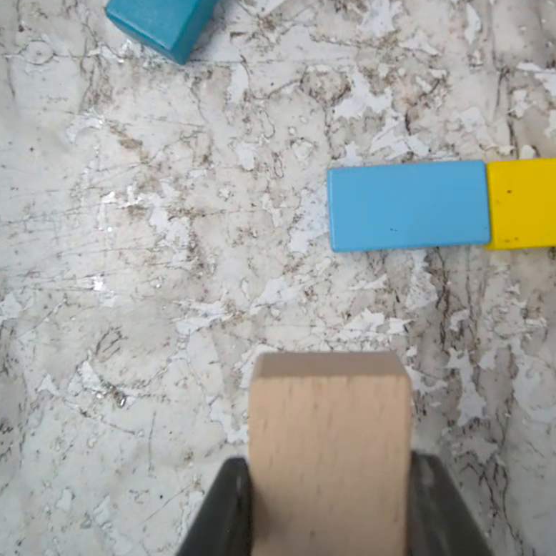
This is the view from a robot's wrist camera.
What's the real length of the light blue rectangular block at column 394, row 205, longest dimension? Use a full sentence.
At its longest, the light blue rectangular block at column 394, row 205 measures roughly 58mm.
